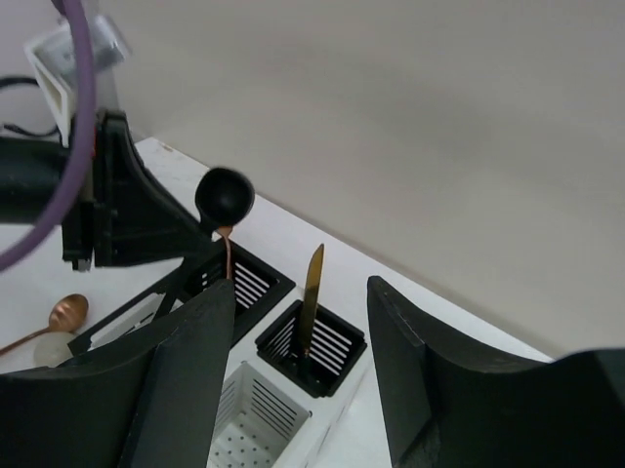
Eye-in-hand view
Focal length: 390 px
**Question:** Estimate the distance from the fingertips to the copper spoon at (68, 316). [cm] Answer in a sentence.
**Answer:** The separation between the fingertips and the copper spoon at (68, 316) measures 44 cm.

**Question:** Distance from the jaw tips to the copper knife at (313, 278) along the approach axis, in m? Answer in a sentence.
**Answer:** The axial distance from the jaws to the copper knife at (313, 278) is 0.14 m.

